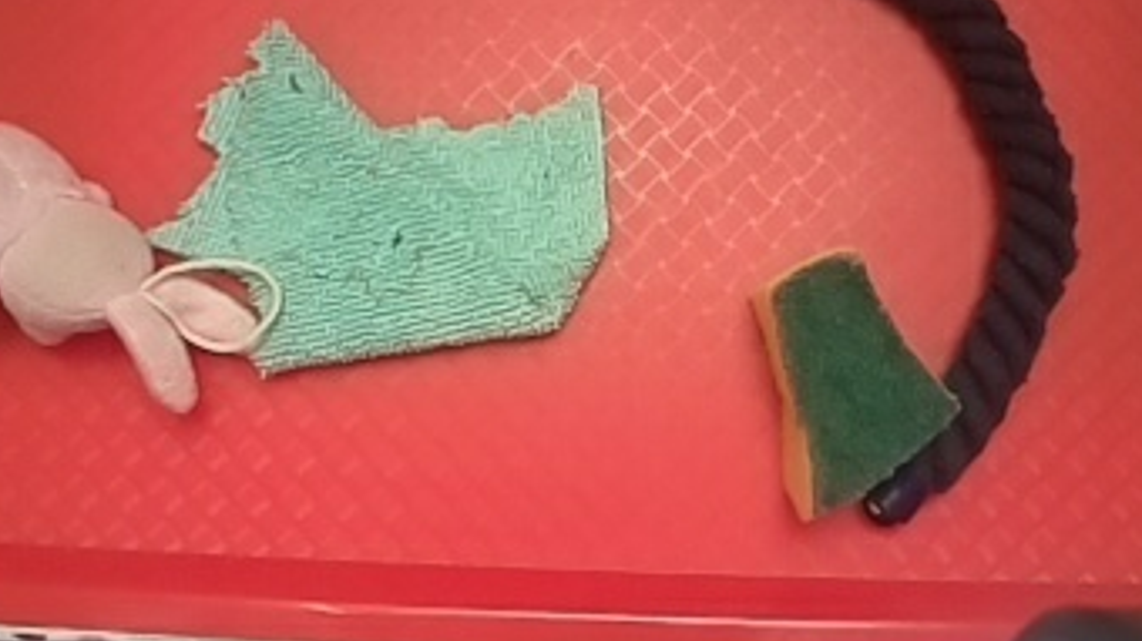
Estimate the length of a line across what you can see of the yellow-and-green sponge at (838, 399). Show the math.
Actual size ≈ 5.4 cm
Edge pixels: (765, 292), (890, 475)
Size in the image = √((890 − 765)² + (475 − 292)²) = 222 px
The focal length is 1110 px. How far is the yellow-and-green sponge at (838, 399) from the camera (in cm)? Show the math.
Distance = focal length × actual size ÷ size in the image = 1110 × 5.4 ÷ 222 = 27.0 cm
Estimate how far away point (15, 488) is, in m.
0.290
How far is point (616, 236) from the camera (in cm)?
28.9
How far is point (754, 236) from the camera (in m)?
0.288
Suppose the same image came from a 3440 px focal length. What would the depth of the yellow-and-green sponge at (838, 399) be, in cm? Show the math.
Distance = focal length × actual size ÷ size in the image = 3440 × 5.4 ÷ 222 = 83.7 cm
